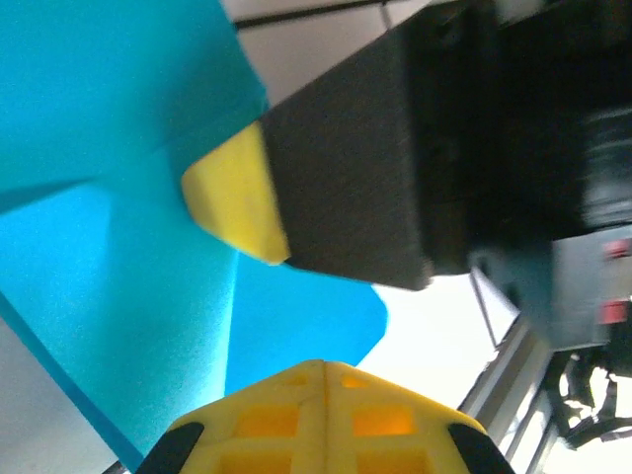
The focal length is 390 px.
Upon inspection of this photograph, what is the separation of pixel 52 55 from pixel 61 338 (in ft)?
0.231

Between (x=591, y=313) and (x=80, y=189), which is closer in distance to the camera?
(x=591, y=313)

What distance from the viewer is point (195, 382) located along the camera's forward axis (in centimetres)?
11.3

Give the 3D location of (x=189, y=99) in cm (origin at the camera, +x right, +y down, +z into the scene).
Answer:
(-3.8, -4.3, 11.9)

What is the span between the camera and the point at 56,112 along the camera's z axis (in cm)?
9.7

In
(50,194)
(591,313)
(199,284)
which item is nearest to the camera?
(591,313)

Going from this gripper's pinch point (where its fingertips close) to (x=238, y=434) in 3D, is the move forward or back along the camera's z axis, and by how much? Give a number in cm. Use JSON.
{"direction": "back", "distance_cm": 2.9}

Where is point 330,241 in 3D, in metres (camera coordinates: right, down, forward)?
(0.004, 0.000, 0.092)

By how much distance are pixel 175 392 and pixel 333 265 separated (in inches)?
2.32

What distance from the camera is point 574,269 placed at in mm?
70

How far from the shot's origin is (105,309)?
100 mm

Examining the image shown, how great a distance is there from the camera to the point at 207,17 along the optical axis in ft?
0.409

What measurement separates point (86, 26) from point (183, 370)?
0.319ft

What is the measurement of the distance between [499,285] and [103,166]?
10.6cm

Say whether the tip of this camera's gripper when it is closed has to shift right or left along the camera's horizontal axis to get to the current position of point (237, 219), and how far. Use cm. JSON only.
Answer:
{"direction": "left", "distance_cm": 2.1}

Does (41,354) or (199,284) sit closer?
(41,354)

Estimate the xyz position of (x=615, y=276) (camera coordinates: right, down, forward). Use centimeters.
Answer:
(5.5, 0.7, 7.1)

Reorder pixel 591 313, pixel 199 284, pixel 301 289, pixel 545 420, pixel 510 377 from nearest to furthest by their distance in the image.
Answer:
pixel 591 313 < pixel 199 284 < pixel 301 289 < pixel 510 377 < pixel 545 420

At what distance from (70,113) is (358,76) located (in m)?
0.074

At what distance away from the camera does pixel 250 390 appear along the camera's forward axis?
0.075m

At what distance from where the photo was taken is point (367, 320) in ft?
0.532

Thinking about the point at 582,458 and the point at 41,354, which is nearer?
the point at 41,354

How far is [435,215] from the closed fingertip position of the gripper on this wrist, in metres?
0.049

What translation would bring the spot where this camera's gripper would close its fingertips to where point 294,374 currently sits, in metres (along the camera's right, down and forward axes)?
(-0.006, -0.006, -0.011)

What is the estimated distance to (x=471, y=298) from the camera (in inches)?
8.52

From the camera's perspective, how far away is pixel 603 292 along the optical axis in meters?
0.072

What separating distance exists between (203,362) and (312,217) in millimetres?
58
